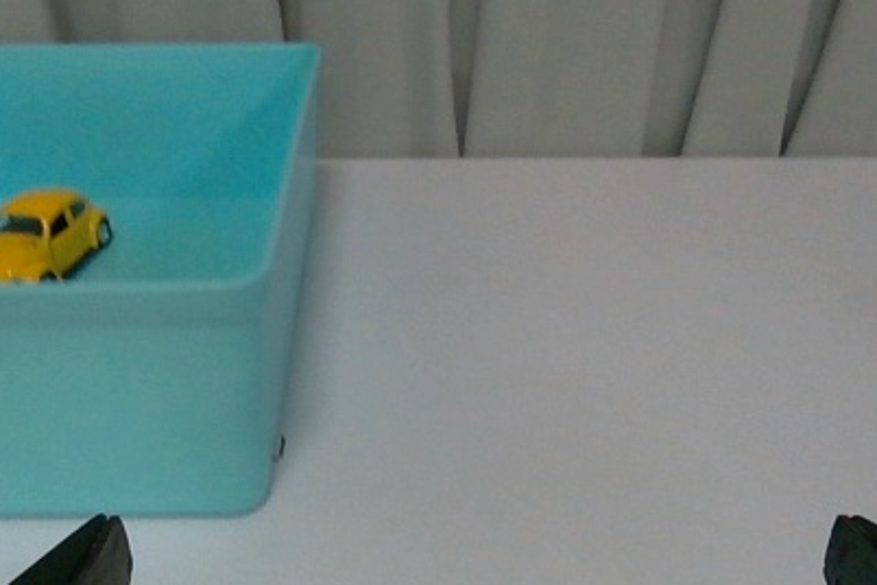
Query: Is the fingertip distance to the teal bin at pixel (125,400) shorter than 42 cm? Return a boolean.
Result: true
Query: Tell me how much farther the gripper must advance to line up with the yellow beetle toy at pixel (35,236). Use cm. Number only.
Result: 36.8
Query: L/R offset to the yellow beetle toy at pixel (35,236) from the tips, in cm? Number only. Use signs: + is right.
Result: -20.2
